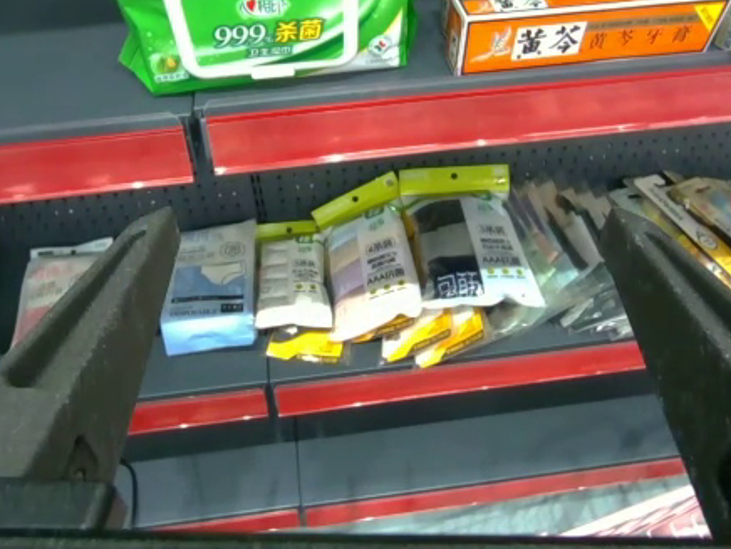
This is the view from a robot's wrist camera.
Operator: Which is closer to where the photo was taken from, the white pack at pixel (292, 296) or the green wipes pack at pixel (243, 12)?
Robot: the green wipes pack
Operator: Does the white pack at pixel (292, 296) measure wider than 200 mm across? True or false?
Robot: false
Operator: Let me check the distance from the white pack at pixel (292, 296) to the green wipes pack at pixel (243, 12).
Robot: approx. 17 in
